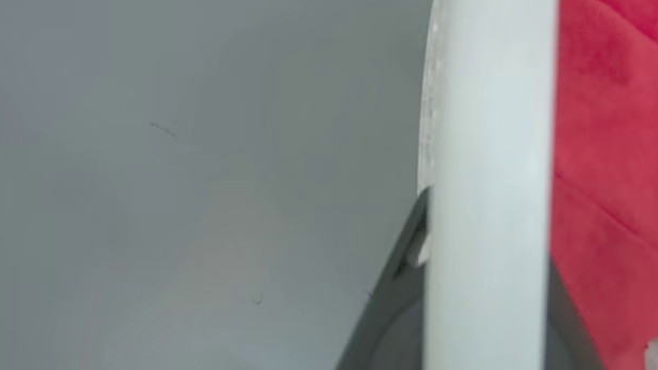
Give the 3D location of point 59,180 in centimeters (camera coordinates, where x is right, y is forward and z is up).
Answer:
(-13.0, 29.1, 0.3)

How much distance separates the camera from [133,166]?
11.20 inches

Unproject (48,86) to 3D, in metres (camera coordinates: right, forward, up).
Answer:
(-0.134, 0.286, 0.048)

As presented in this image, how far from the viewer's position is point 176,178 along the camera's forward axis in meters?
0.284

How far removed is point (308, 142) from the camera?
0.282 m

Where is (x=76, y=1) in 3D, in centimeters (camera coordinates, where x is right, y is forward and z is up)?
(-11.9, 27.9, 8.9)

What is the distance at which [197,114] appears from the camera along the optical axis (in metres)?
0.279

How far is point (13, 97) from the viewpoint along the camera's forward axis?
0.950 ft

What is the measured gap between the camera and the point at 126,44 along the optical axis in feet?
0.912

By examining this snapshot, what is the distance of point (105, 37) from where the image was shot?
27.9 cm

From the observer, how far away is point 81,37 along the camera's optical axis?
0.923 feet

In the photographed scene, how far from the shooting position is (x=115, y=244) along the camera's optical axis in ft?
0.961
